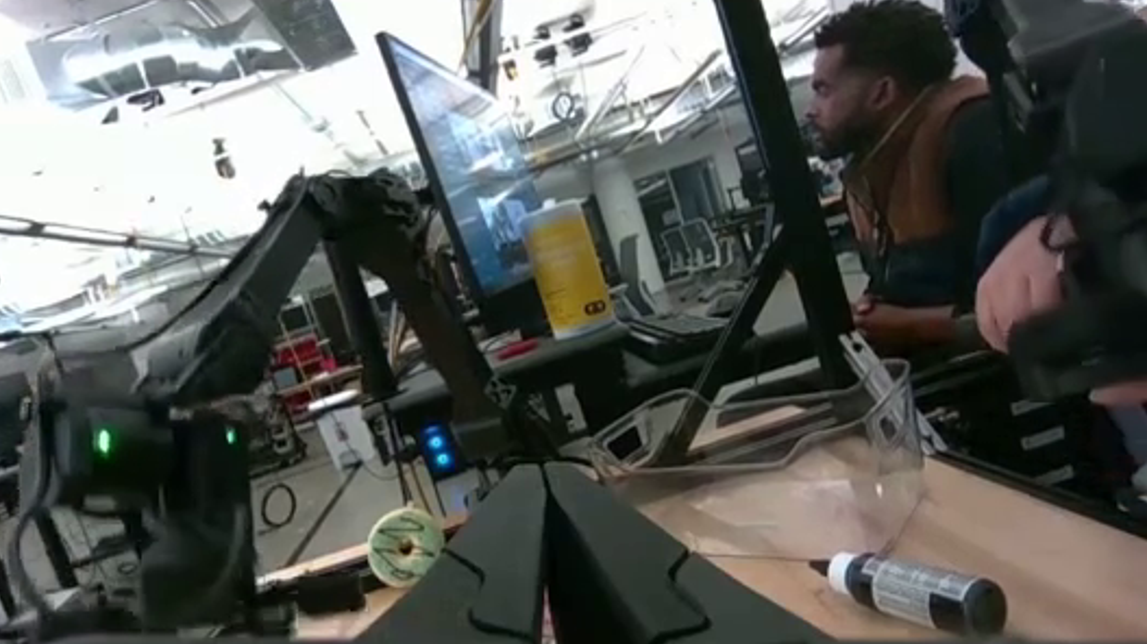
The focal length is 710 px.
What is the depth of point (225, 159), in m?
4.901
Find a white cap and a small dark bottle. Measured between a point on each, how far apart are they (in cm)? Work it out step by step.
White cap: at (843, 558), depth ~ 46.7 cm
Small dark bottle: at (954, 601), depth ~ 38.3 cm
Gap across the image ~ 1.8 cm
Depth gap = 46.7 - 38.3 = 8.4 cm
Distance = sqrt(gap across the image**2 + depth gap**2) = sqrt(1.8**2 + 8.4**2) = 8.6 cm
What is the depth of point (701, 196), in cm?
500.2
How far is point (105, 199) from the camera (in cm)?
502.7
